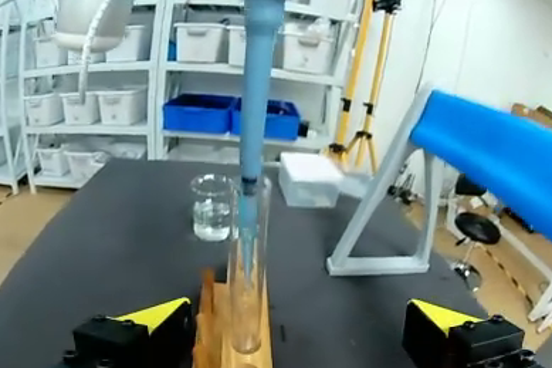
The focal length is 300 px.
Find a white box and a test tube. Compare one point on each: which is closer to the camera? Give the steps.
White box: pixel (199, 40), depth ≈ 146.8 cm
Test tube: pixel (249, 242), depth ≈ 15.2 cm
Comparison: 15.2 < 146.8
Closer: test tube
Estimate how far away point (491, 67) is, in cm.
237.8
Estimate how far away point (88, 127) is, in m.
1.594
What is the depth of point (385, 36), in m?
1.750
